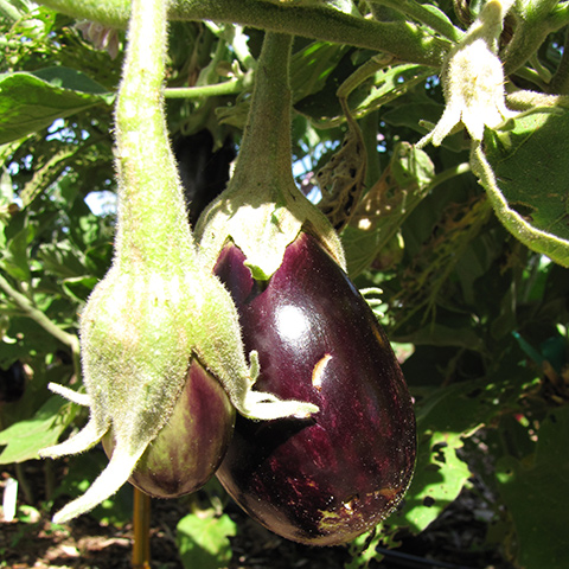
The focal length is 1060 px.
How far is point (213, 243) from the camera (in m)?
0.41
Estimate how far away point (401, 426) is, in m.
0.40
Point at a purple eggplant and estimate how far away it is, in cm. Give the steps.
Position in the image: (330, 376)
Edges: (296, 238), (337, 542)
Span in pixels = √((337 - 296)² + (542 - 238)²) = 307 px
Actual span ≈ 11.1 cm
Distance = focal length × actual span / span in pixels = 1060 × 11.1 / 307 = 38.3 cm
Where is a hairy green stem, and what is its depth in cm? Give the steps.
Position in the image: (268, 121)
Edges: (256, 191), (280, 33)
Span in pixels = √((280 - 256)² + (191 - 33)²) = 160 px
Actual span ≈ 6.5 cm
Distance = focal length × actual span / span in pixels = 1060 × 6.5 / 160 = 43.1 cm
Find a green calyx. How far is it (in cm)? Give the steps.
Position in the image: (264, 179)
Edges: (257, 276), (276, 34)
Span in pixels = √((276 - 257)² + (276 - 34)²) = 243 px
Actual span ≈ 9.7 cm
Distance = focal length × actual span / span in pixels = 1060 × 9.7 / 243 = 42.3 cm
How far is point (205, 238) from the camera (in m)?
0.42
